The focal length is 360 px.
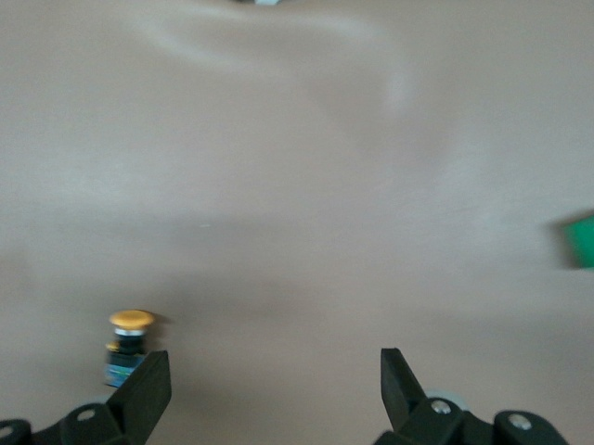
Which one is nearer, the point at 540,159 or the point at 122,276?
the point at 540,159

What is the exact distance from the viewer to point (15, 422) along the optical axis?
0.327 feet

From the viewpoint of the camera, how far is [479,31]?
372 mm

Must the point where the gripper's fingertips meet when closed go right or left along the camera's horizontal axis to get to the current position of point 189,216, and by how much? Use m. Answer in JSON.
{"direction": "left", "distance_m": 0.112}

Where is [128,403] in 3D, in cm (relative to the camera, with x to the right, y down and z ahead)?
(-5.5, 5.8, 11.4)

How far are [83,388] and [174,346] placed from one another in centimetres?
12.5

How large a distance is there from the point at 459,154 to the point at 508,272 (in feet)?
0.436

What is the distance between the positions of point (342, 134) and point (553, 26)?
9.42 inches

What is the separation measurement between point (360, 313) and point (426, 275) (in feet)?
0.266

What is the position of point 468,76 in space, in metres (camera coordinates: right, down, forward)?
(0.177, -0.155, 0.374)

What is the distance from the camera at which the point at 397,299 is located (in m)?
0.385

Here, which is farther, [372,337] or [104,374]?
[104,374]

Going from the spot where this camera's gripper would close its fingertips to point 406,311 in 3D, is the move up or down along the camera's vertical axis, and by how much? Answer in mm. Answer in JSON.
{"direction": "down", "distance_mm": 34}

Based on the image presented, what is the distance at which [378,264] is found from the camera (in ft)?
1.268

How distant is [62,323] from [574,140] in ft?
1.962

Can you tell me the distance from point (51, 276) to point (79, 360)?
0.104m

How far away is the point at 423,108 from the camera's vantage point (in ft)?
1.244

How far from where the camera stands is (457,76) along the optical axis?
0.375 m

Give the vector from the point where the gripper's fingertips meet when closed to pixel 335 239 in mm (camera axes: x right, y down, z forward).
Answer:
(50, -43, 227)

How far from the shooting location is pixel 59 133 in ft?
1.370

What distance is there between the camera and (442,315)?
0.380 meters

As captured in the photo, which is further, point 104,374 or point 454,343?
point 104,374

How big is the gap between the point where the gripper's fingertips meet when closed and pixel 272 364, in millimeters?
256

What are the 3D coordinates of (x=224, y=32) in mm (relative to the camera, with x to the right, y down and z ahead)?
(-84, -214, 399)

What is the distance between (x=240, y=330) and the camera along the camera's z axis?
0.402 m
